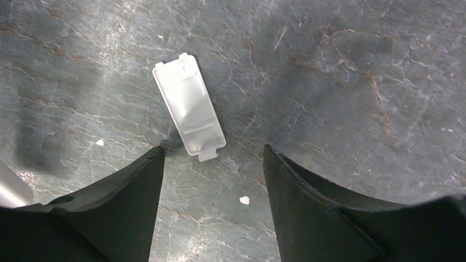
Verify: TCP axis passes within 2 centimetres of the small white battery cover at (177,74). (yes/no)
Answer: No
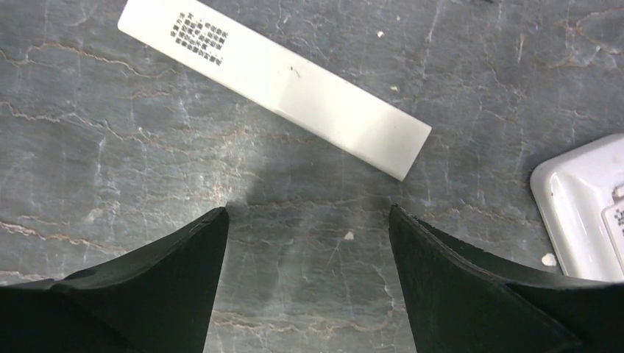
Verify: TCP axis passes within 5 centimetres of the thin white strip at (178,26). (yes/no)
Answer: No
